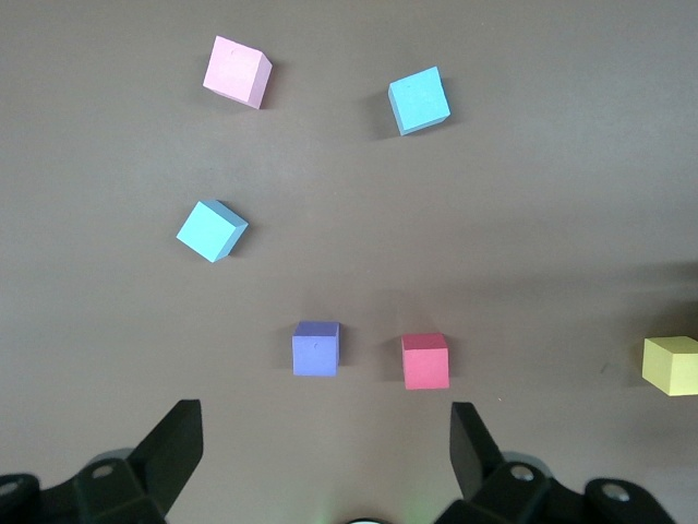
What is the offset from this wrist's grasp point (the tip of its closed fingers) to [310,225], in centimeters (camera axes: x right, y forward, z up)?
(-5.1, 45.1, 12.2)

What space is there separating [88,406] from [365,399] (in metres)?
0.46

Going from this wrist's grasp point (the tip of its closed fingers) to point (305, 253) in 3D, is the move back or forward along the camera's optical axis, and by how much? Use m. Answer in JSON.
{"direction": "forward", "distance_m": 0.459}

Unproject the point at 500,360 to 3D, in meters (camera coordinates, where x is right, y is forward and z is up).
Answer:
(0.225, 0.642, -0.143)

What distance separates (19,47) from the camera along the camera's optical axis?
58.6cm

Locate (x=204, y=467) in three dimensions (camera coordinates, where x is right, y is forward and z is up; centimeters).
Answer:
(-24.7, 70.2, -33.6)

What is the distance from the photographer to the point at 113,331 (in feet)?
2.17

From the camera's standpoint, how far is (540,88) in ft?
1.85

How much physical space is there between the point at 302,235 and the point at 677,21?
565mm

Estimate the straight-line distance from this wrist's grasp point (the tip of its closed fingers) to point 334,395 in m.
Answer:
0.52

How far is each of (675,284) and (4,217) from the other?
39.37 inches

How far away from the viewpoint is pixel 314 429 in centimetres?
67.9

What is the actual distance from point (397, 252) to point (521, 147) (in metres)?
0.22

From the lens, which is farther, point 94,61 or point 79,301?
point 79,301

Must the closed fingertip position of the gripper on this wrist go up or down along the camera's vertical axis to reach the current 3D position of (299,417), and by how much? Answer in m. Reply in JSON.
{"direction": "down", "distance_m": 0.179}

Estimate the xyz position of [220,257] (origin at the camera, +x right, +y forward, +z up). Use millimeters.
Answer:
(-185, 596, 14)

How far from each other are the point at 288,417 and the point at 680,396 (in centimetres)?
60.6

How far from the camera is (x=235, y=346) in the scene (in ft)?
2.16

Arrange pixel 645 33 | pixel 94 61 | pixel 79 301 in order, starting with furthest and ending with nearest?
1. pixel 79 301
2. pixel 94 61
3. pixel 645 33

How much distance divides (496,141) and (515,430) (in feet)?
1.45

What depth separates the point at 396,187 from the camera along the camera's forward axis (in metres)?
0.60

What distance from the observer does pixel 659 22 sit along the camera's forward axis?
543mm

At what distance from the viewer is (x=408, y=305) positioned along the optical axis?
2.071ft

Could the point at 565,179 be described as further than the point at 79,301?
No

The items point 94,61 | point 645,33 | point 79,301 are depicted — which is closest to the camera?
point 645,33

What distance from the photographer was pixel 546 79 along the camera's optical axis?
56.2cm
